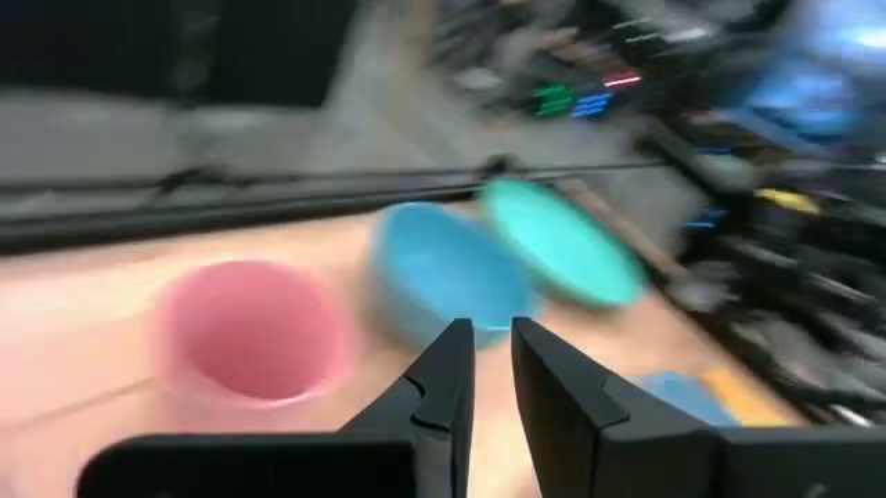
Tell me the sideways distance I'd have to cover to line up with the bowl @ (450, 277).
0.7 cm left.

Work out how far the bowl @ (450, 277) is from the camera's viewpoint.
44.2 cm.

